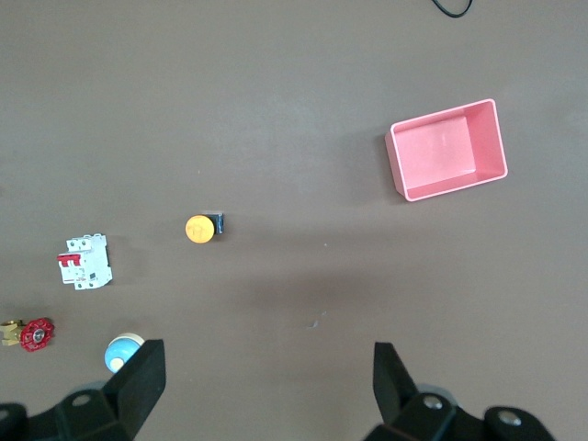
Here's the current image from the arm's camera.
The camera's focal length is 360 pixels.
- Going by the picture, should the pink box seen at x=447, y=151 be shifted right or left to make it less off-centre?
- left
- Suppose the image is cut in two down the middle and only the left piece is saved. Is the part of the pink box seen at x=447, y=151 in the saved piece?
- no
